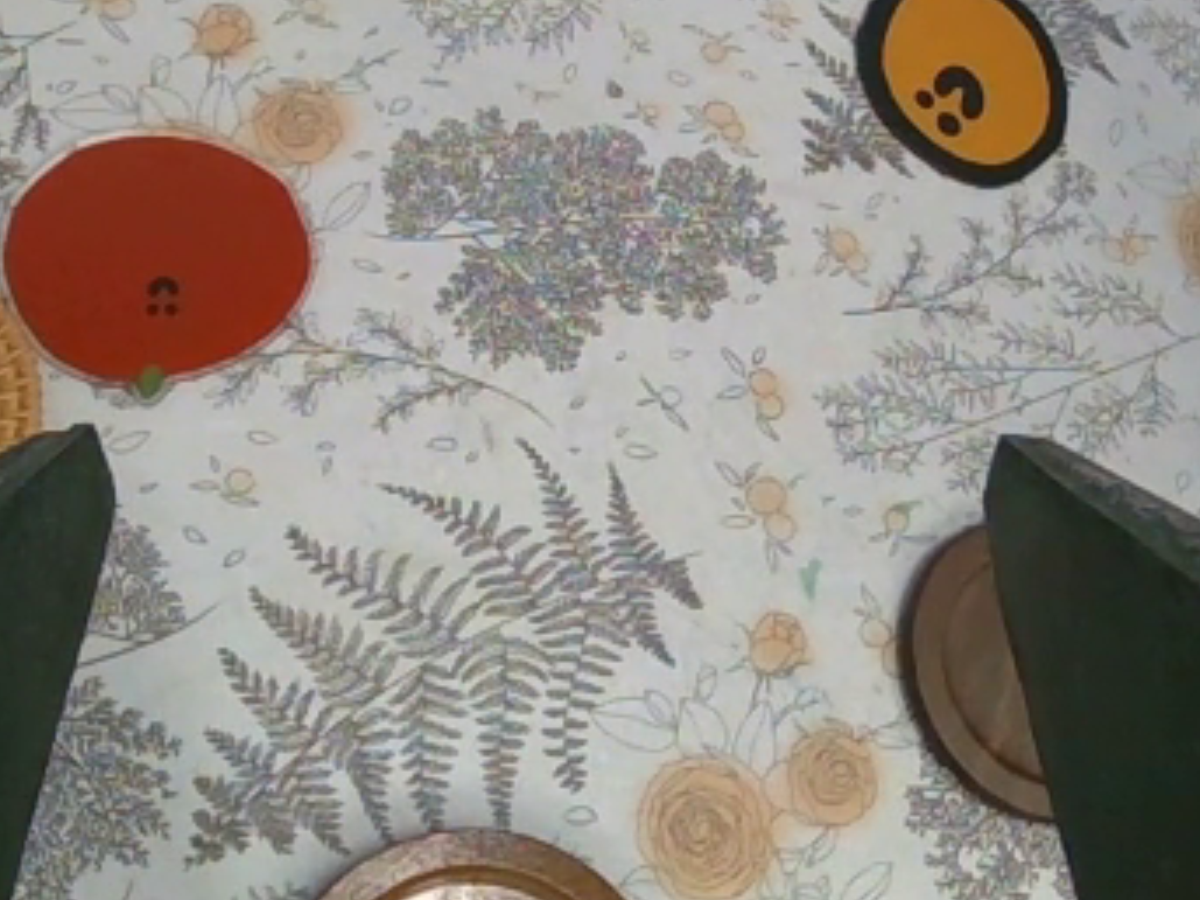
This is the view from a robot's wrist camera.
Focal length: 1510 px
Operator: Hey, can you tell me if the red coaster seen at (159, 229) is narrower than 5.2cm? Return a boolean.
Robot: false
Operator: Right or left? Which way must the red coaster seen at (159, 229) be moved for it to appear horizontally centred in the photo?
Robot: right
